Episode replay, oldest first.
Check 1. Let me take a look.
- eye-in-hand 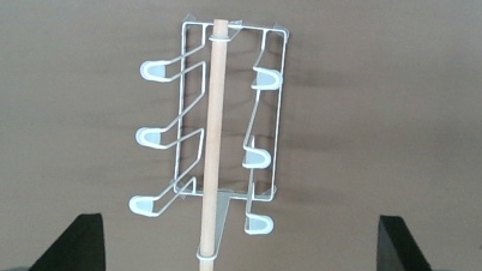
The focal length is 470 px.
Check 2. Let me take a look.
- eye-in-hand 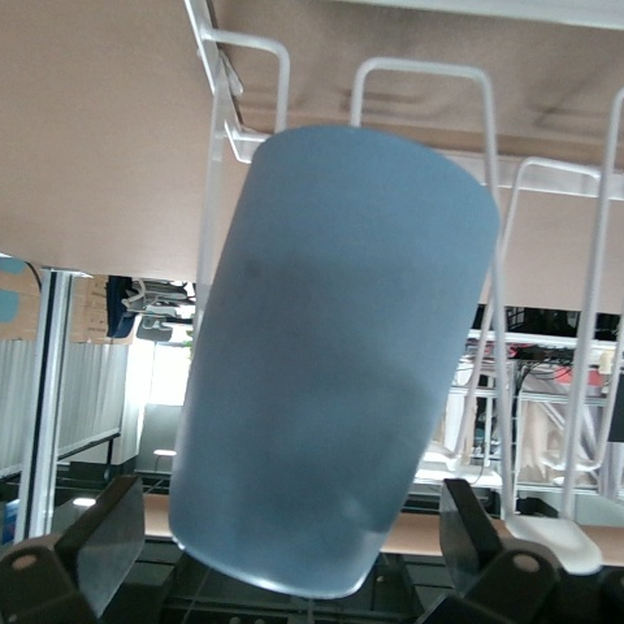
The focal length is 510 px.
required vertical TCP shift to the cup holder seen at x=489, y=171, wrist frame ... 0.117 m up
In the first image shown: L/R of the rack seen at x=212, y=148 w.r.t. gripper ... left
